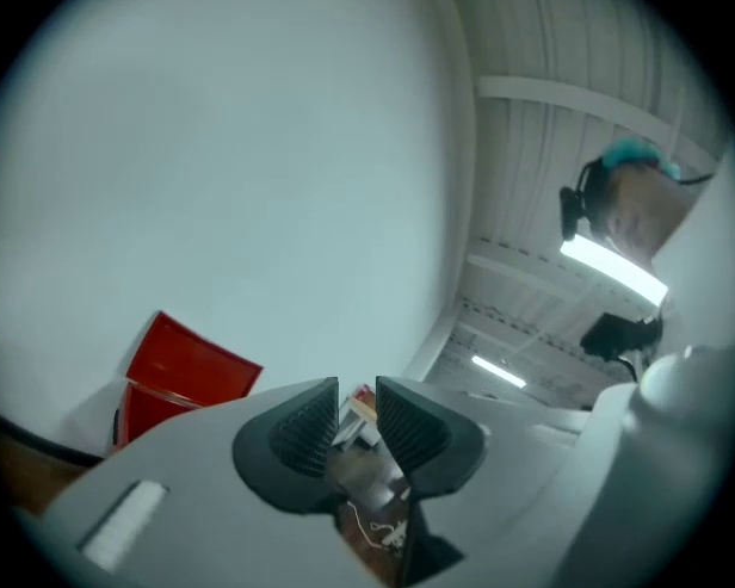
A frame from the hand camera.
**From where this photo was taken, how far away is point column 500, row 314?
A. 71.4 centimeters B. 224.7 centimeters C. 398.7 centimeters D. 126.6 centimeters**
B.

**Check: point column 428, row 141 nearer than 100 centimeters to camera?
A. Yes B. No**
A.

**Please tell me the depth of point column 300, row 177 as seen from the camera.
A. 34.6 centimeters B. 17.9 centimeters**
A.

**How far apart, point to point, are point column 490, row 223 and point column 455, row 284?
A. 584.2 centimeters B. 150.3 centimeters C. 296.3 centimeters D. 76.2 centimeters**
D.

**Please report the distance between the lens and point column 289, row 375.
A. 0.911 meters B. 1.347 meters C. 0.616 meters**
C.

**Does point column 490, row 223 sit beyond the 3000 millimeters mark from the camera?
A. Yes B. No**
B.

